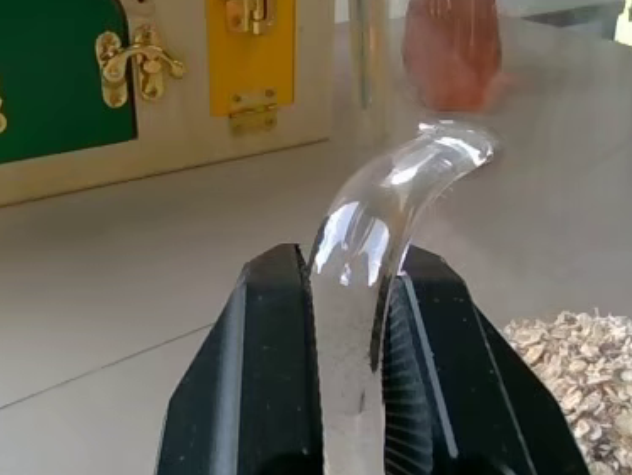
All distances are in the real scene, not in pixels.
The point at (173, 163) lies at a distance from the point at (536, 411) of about 0.265 m.
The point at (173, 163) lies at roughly 0.311 m from the camera.
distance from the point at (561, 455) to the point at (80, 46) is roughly 0.254 m
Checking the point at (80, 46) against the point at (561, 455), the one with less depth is the point at (561, 455).
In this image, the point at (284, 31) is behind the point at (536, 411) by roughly 0.246 m.
